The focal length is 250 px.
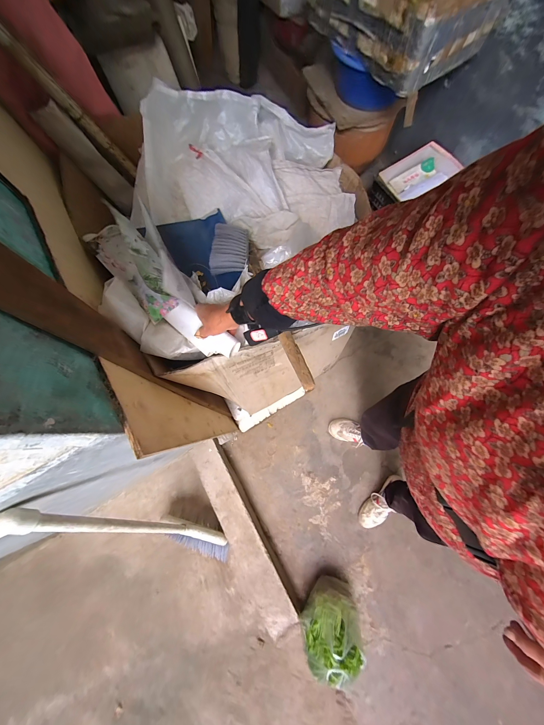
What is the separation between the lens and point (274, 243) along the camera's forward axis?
2.306 feet

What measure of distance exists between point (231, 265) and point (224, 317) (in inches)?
10.52

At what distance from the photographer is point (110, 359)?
41.8 cm

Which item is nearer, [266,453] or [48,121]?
[48,121]

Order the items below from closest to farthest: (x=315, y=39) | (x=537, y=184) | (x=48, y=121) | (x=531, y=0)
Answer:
1. (x=537, y=184)
2. (x=48, y=121)
3. (x=531, y=0)
4. (x=315, y=39)

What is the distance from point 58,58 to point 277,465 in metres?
1.342

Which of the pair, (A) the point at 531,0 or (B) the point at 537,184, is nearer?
(B) the point at 537,184

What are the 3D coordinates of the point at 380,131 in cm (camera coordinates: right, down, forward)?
(51.8, -109.9, 114.0)

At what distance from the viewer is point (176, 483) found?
105.0cm

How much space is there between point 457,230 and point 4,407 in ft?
1.226

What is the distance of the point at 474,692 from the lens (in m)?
0.921

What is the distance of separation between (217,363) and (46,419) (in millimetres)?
311

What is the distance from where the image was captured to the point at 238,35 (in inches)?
63.65

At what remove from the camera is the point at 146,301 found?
539mm

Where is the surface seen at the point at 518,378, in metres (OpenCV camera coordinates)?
(0.165, 0.010, 0.161)

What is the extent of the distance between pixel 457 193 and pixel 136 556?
1.319 metres

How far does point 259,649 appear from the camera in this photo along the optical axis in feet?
3.019

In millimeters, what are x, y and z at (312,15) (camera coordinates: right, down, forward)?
(162, -1378, 950)

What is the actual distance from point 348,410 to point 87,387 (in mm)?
1020

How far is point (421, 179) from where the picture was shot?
119.5cm

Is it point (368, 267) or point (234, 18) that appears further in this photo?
point (234, 18)

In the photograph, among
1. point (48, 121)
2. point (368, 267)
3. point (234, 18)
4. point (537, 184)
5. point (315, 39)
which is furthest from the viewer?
point (234, 18)

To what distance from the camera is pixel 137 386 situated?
0.467 m
